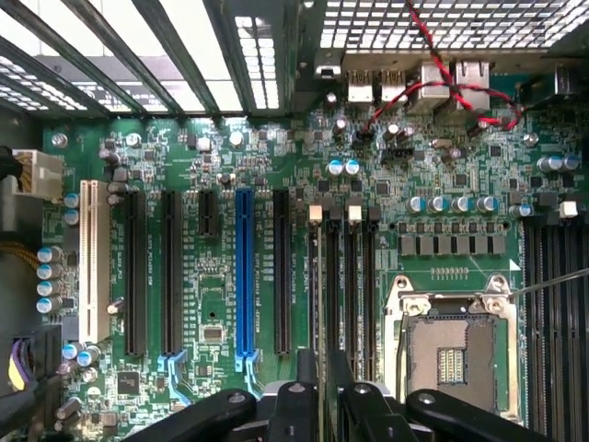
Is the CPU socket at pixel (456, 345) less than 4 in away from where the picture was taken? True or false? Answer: false
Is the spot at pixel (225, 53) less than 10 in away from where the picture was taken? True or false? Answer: true
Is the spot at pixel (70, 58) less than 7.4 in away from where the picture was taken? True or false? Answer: true
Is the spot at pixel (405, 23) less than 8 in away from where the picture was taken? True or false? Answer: true
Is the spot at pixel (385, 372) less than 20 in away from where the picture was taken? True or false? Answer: true
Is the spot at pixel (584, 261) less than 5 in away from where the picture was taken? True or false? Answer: false
